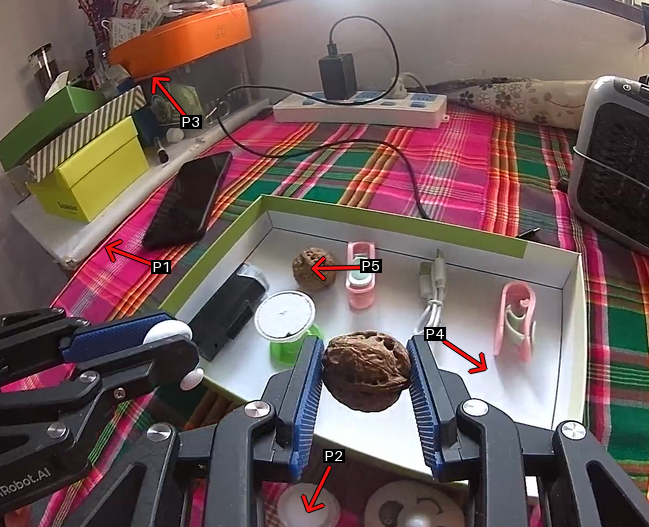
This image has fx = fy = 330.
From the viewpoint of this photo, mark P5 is 8.3 inches away.
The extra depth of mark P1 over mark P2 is 8.5 inches.
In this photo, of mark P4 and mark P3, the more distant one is mark P3.
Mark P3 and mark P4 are 24.9 inches apart.
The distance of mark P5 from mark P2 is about 5.6 inches.
